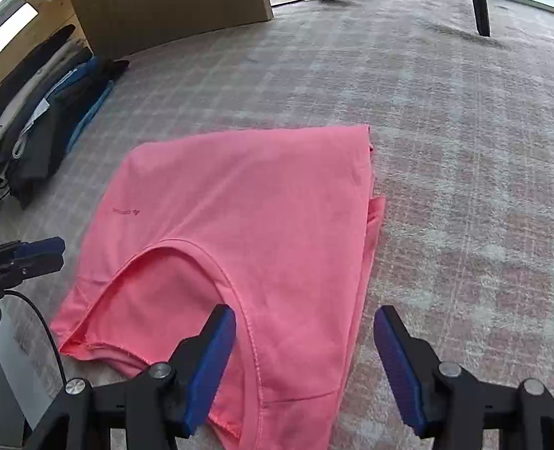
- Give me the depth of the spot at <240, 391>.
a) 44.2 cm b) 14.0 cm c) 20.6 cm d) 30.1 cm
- b) 14.0 cm
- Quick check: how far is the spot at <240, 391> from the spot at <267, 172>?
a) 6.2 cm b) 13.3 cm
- b) 13.3 cm
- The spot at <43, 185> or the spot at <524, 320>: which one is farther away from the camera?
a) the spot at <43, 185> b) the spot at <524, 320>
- a) the spot at <43, 185>
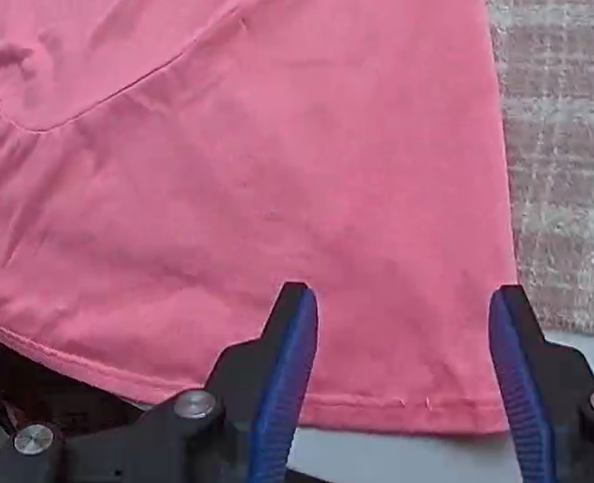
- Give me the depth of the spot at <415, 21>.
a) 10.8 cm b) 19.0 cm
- b) 19.0 cm
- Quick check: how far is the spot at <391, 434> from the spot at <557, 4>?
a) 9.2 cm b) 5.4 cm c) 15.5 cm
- c) 15.5 cm
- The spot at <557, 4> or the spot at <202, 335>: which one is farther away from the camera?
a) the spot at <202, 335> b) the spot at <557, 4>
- a) the spot at <202, 335>
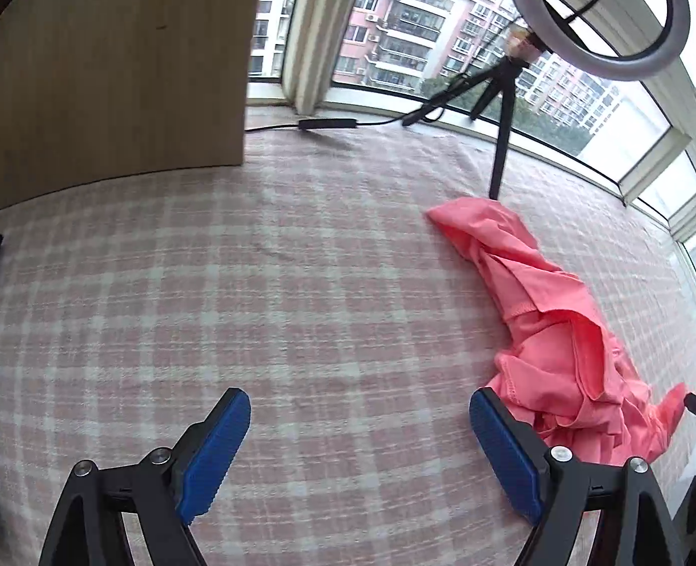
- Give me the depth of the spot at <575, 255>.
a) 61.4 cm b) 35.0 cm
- b) 35.0 cm
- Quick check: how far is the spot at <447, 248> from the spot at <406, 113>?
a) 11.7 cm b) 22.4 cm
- b) 22.4 cm
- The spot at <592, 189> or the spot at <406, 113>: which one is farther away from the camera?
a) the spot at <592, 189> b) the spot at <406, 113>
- a) the spot at <592, 189>
